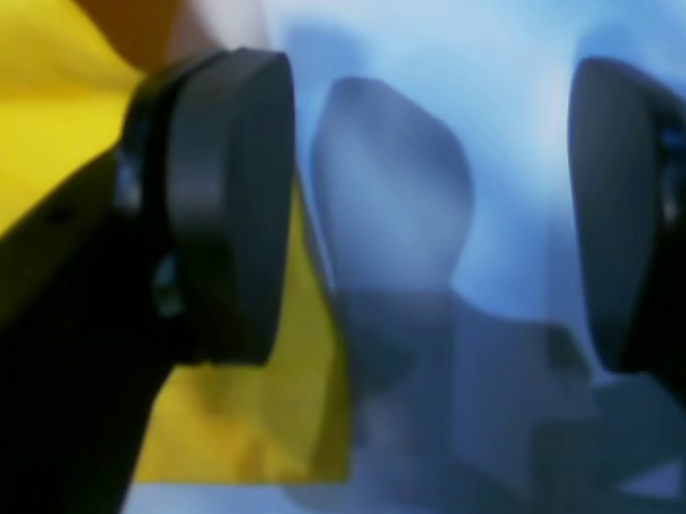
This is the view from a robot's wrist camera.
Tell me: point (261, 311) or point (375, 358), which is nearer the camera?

point (261, 311)

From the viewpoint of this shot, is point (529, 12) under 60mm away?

No.

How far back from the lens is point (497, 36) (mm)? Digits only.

113

